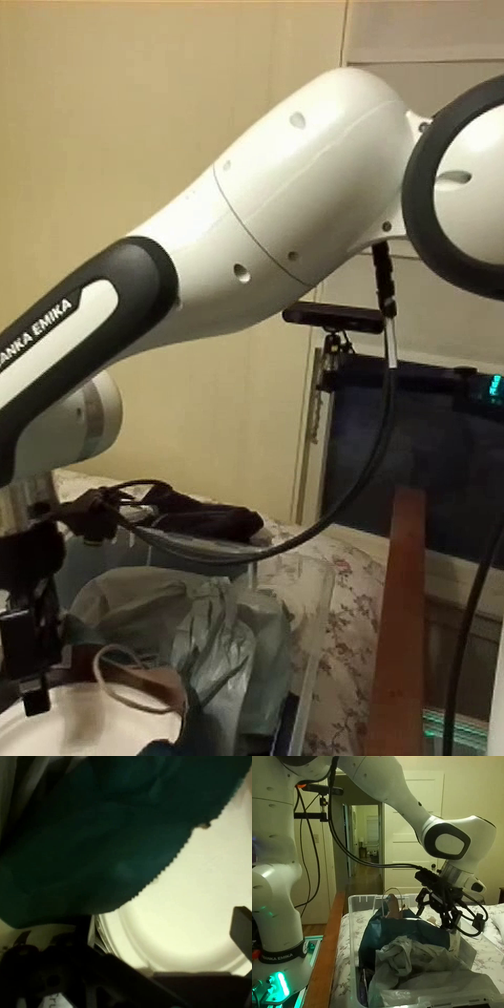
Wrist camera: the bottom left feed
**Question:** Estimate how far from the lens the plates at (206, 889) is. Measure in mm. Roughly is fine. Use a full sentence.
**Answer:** The camera depth at the plates at (206, 889) is 255 mm.

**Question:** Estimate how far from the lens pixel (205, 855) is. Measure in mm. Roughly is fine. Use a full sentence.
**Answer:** The camera depth at pixel (205, 855) is 250 mm.

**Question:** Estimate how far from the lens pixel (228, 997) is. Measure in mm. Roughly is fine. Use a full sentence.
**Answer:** The camera depth at pixel (228, 997) is 86 mm.

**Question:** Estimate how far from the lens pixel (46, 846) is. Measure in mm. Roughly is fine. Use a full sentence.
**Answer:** The camera depth at pixel (46, 846) is 123 mm.

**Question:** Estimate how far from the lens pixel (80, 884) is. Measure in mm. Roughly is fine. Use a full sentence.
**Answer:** The camera depth at pixel (80, 884) is 111 mm.

